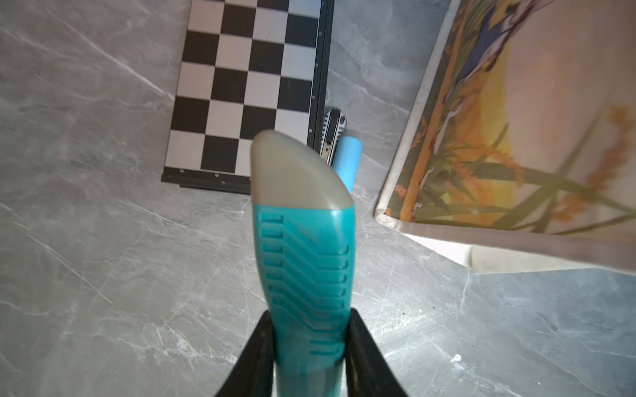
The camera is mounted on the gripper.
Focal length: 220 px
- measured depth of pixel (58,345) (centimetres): 23.7
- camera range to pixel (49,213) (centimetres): 24.9
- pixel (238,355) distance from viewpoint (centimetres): 24.7
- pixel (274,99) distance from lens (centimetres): 24.1
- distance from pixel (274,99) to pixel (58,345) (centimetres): 33.9
